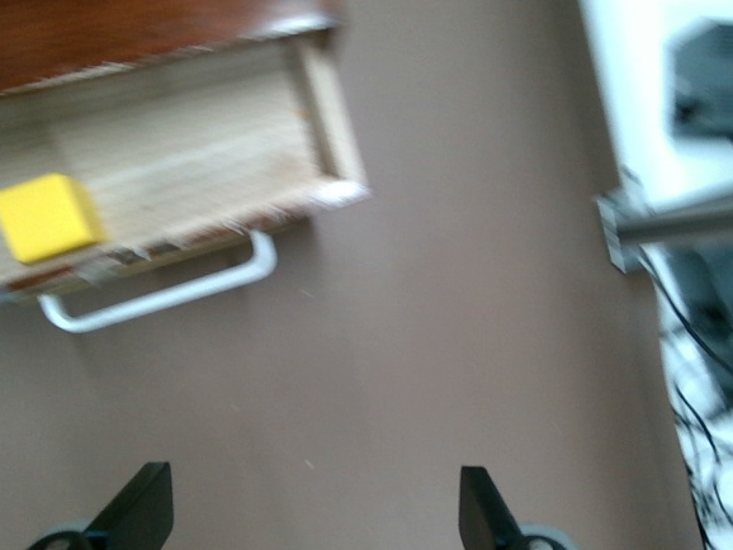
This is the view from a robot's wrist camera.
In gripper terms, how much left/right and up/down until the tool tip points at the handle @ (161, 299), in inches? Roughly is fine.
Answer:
left: 7 in, then up: 1 in
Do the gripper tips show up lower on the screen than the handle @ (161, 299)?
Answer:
yes
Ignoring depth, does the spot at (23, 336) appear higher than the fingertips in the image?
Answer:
yes
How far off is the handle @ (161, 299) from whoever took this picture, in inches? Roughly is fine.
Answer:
18 in
